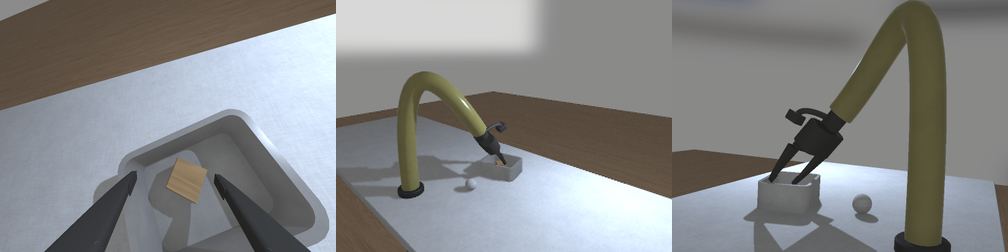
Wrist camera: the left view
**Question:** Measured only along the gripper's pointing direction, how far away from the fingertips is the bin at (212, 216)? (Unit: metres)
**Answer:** 0.006 m

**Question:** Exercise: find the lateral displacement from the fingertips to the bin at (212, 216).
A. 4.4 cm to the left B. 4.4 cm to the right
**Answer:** B

